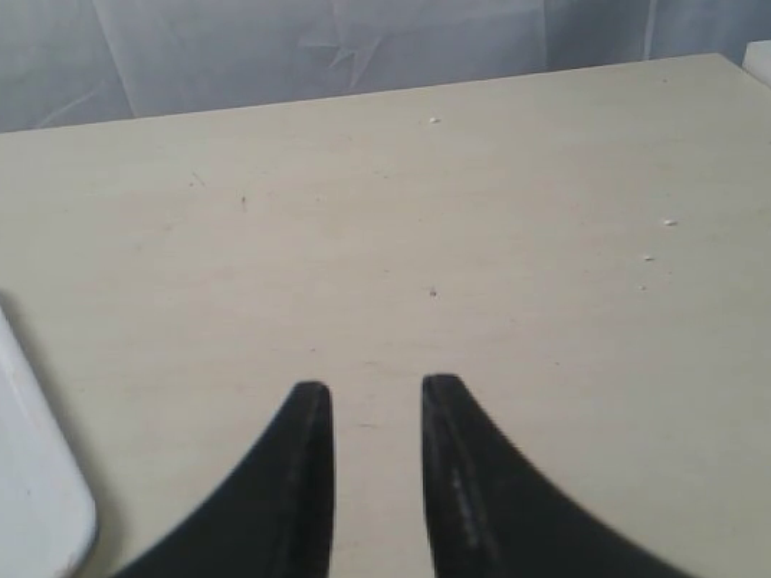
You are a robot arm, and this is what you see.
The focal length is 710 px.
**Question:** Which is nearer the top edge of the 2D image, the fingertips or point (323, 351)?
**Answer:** point (323, 351)

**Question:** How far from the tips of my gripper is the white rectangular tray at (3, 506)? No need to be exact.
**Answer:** 25 cm

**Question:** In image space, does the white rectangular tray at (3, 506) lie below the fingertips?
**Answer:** yes

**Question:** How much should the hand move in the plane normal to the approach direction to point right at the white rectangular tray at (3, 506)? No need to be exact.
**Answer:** left by 15 cm, down by 14 cm

